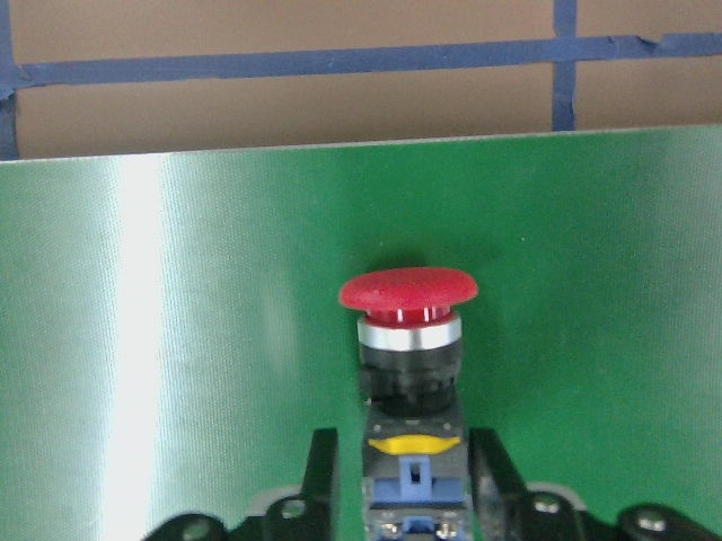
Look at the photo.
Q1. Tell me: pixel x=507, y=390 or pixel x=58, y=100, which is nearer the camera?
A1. Pixel x=507, y=390, I think.

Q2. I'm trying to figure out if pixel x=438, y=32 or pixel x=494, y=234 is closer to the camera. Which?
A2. It looks like pixel x=494, y=234 is nearer.

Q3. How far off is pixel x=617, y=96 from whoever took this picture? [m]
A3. Roughly 0.227m.

